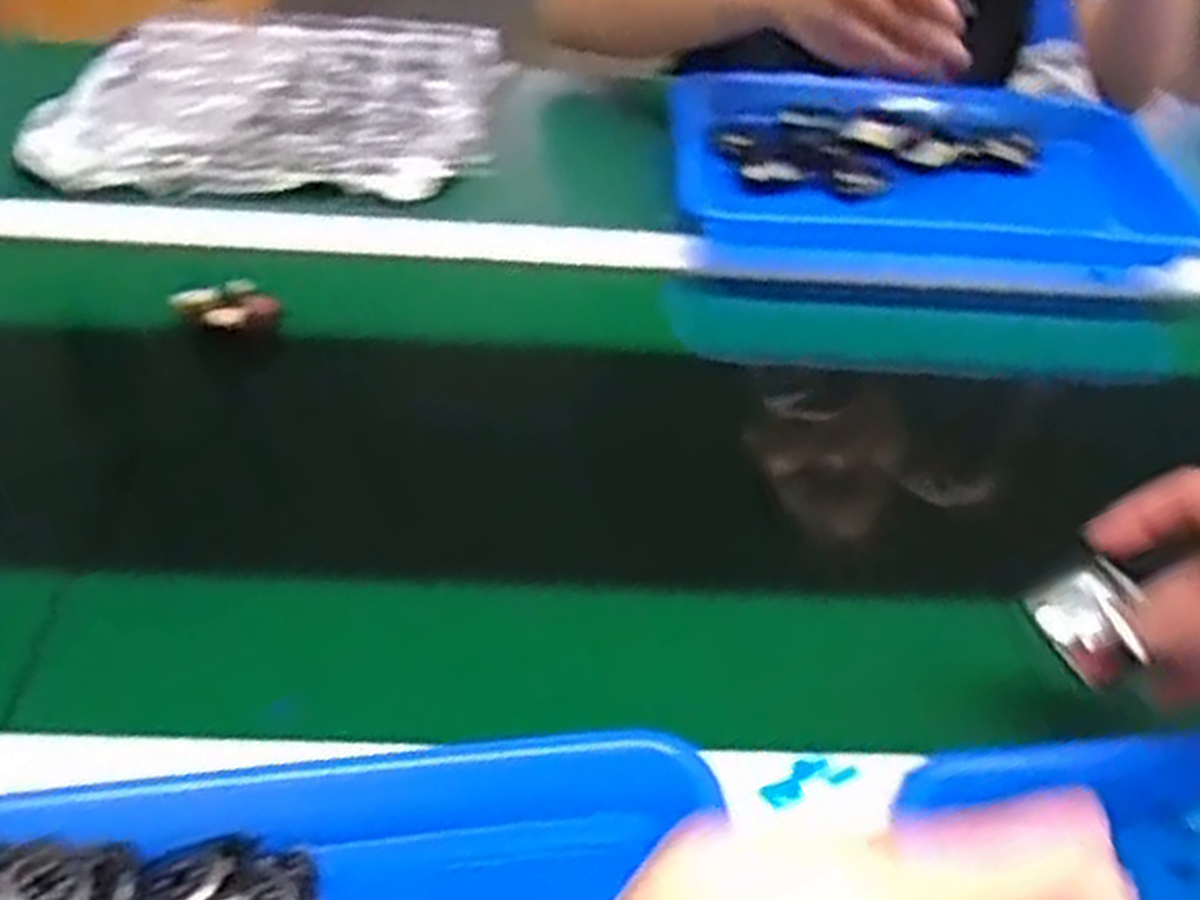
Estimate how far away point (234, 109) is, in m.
0.907
